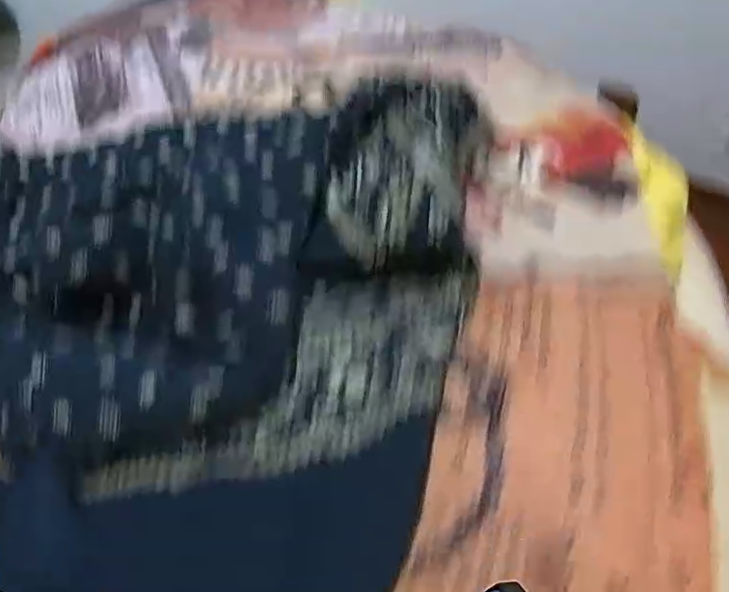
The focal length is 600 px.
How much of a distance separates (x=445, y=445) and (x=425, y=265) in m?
0.12

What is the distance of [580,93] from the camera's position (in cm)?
62.0

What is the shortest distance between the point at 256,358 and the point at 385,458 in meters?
0.09

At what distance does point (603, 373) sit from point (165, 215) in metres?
0.28

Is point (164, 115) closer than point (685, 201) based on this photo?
No

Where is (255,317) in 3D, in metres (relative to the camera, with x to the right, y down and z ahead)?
(-0.056, 0.011, 0.301)

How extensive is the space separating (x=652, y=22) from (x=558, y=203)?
128.3 cm

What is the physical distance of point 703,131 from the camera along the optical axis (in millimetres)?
1495

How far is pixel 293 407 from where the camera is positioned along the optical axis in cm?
28.1

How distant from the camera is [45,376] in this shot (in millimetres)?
269

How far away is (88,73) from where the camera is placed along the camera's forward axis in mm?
661

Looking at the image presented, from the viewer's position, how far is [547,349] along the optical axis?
30.5cm

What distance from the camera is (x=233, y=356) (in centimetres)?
29.2

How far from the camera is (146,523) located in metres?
0.21

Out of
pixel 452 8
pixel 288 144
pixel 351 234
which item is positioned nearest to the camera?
pixel 351 234

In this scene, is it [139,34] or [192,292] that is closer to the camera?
[192,292]

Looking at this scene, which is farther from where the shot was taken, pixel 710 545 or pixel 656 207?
pixel 656 207

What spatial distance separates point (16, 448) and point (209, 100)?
0.50 m

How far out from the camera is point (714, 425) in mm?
269

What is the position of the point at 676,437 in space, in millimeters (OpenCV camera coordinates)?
(156, 59, 257)

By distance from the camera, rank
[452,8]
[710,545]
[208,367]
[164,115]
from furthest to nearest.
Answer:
[452,8], [164,115], [208,367], [710,545]

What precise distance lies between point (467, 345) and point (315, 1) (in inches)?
25.07

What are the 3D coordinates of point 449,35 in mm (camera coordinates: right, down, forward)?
(120, -334, 702)
